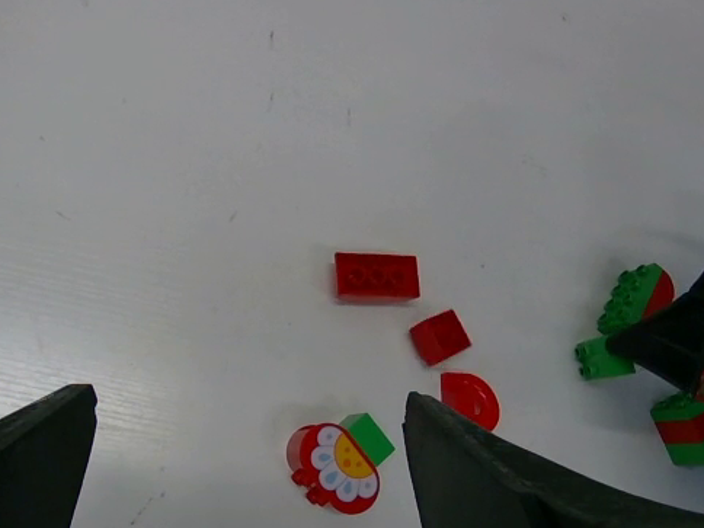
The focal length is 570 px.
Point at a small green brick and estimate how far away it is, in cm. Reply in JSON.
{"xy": [597, 362], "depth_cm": 43.9}
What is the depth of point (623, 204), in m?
0.508
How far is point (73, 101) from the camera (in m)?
0.398
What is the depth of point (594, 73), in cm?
53.0
